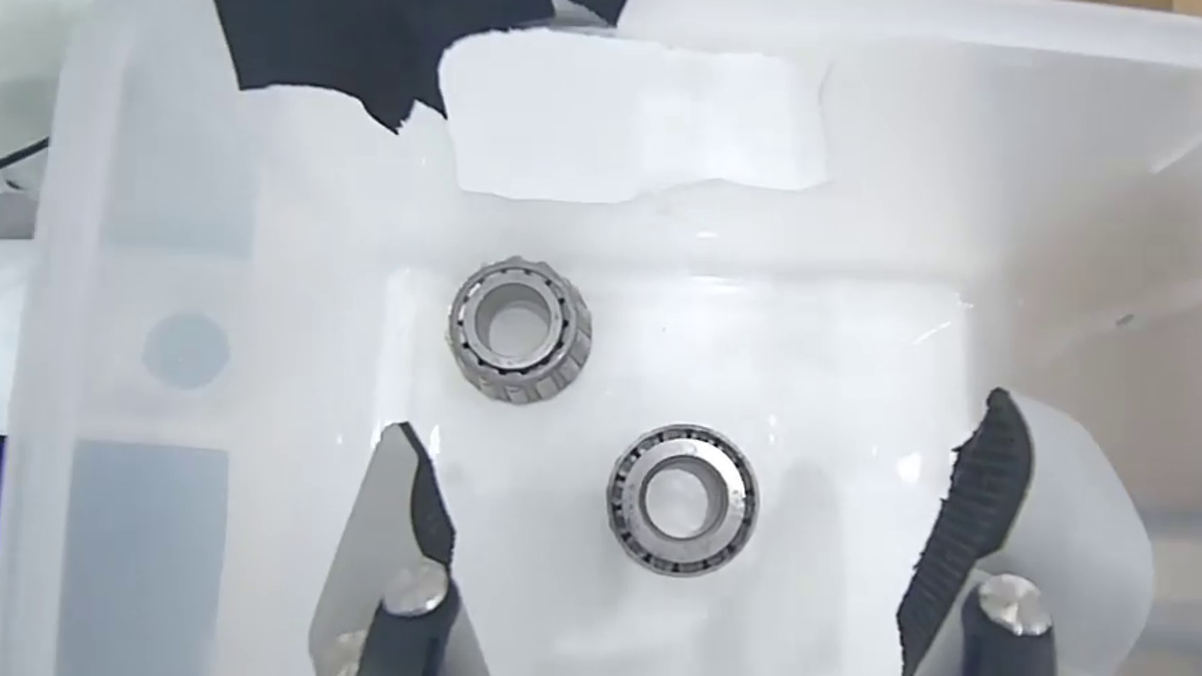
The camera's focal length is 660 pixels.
The span of the smaller bearing at column 546, row 359 from edge to edge is 3.6cm.
Measured from the camera, the smaller bearing at column 546, row 359 is 17.0cm away.
